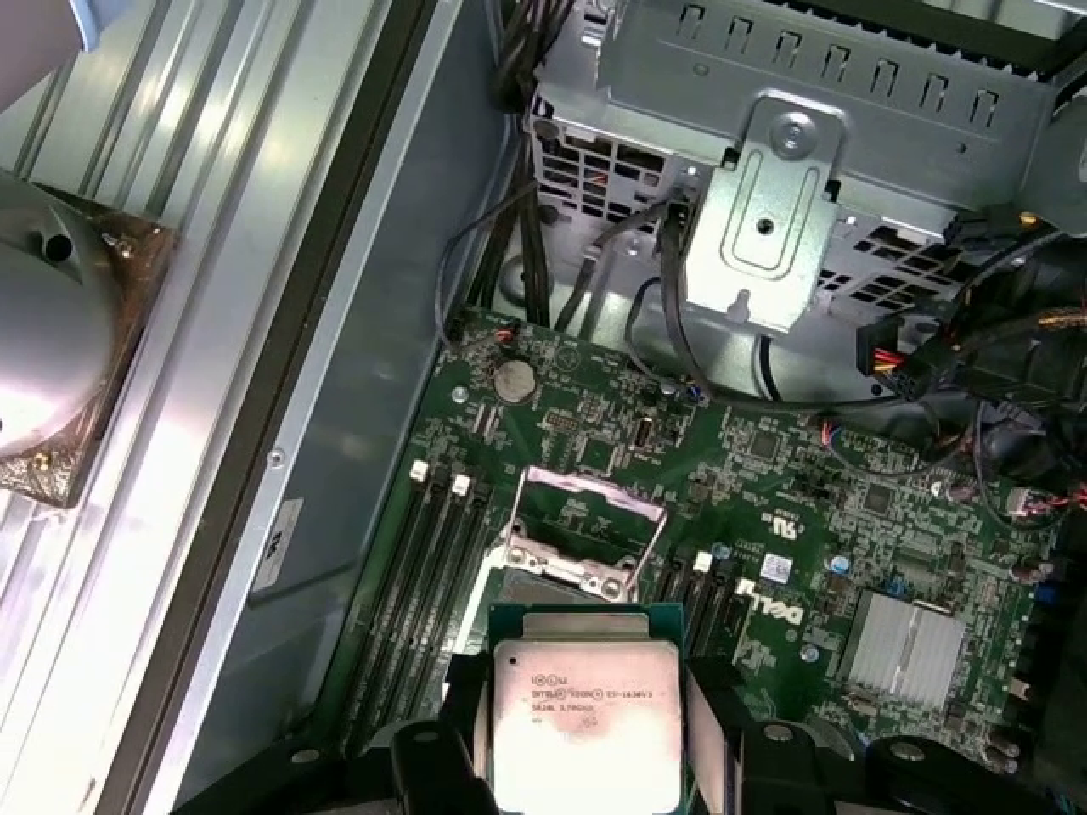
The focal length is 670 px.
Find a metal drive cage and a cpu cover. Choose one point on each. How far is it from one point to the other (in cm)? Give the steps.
Metal drive cage: pixel (783, 189), depth: about 24.7 cm
Cpu cover: pixel (580, 537), depth: about 32.0 cm
Difference in the image plane: about 15.9 cm
Depth difference = 32.0 - 24.7 = 7.3 cm
Total distance = sqrt(difference in the image plane^2 + depth difference^2) = sqrt(15.9^2 + 7.3^2) = 17.5 cm
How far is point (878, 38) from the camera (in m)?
0.251
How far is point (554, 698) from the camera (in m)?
0.146
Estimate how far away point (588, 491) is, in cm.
32.2
